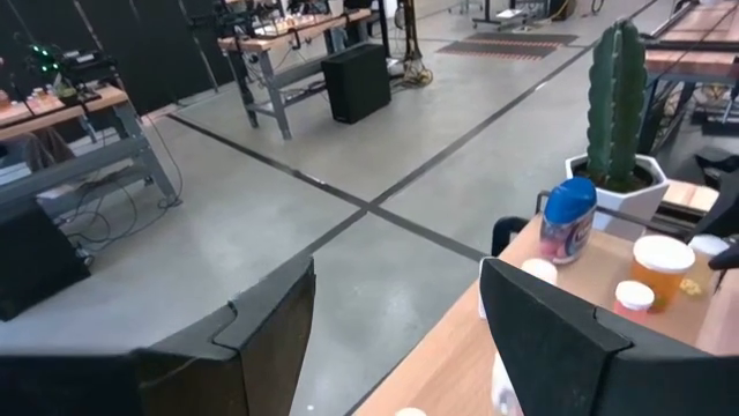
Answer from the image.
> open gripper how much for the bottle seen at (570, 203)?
2.0 in
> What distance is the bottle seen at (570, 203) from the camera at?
15.3 in
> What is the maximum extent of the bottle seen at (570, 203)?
3.8 in
